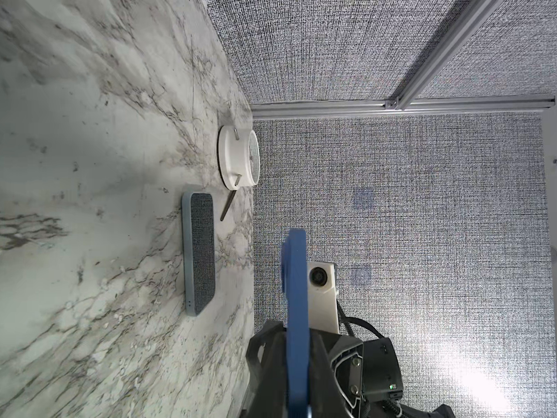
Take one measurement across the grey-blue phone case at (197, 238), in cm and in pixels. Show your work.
True size ≈ 14.8 cm
Edges: (196, 191), (201, 311)
Size in pixels = sqrt((201 - 196)^2 + (311 - 191)^2) = 120 px
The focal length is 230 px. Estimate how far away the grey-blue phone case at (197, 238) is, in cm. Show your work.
Distance = focal length * true size / size in pixels = 230 * 14.8 / 120 = 28.4 cm
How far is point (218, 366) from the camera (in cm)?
39.1
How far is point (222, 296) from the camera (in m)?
0.422
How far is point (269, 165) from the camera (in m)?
0.767
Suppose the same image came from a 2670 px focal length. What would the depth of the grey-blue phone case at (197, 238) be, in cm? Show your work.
Distance = focal length * true size / size in pixels = 2670 * 14.8 / 120 = 329.3 cm
